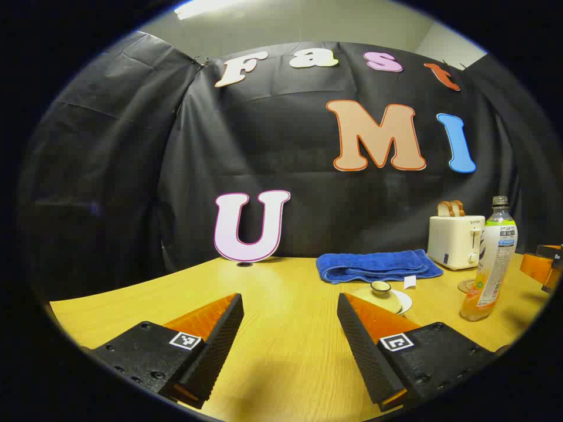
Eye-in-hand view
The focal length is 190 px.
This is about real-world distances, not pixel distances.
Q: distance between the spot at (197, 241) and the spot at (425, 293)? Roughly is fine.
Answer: ~832 mm
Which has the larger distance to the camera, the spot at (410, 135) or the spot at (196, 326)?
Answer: The spot at (410, 135)
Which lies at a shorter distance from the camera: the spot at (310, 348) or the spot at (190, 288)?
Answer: The spot at (310, 348)
